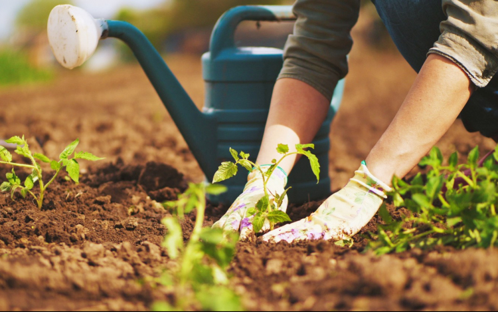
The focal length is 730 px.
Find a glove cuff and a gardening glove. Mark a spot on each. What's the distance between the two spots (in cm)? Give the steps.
Glove cuff: pixel (370, 181), depth ~ 110.1 cm
Gardening glove: pixel (338, 211), depth ~ 110.6 cm
Offset across the image ~ 6.7 cm
Depth offset = 110.6 - 110.1 = 0.5 cm
Distance = sqrt(offset across the image**2 + depth offset**2) = sqrt(6.7**2 + 0.5**2) = 6.7 cm
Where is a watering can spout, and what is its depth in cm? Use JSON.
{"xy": [170, 91], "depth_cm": 139.7}
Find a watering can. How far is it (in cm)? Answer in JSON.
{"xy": [223, 90], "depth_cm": 142.1}
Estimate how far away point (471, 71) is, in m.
1.06
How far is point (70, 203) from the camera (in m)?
1.26
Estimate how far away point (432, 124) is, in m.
1.07
